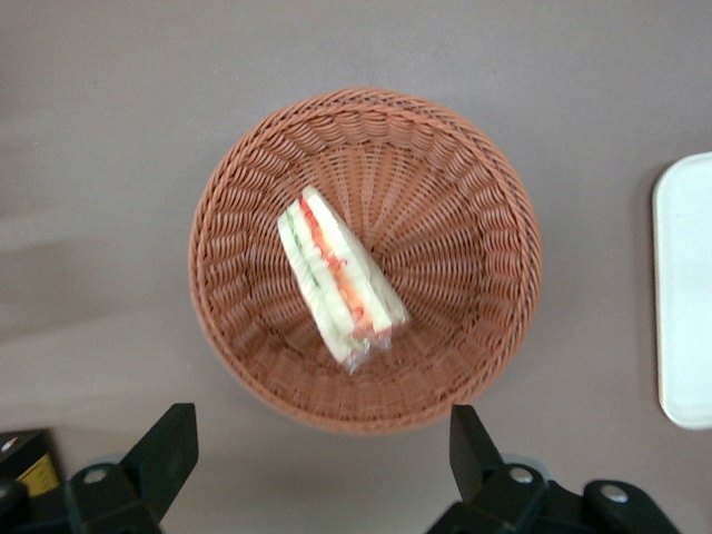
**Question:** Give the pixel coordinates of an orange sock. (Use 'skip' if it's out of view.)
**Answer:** skip

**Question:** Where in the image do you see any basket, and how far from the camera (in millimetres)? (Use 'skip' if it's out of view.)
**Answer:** (456, 245), 387 mm

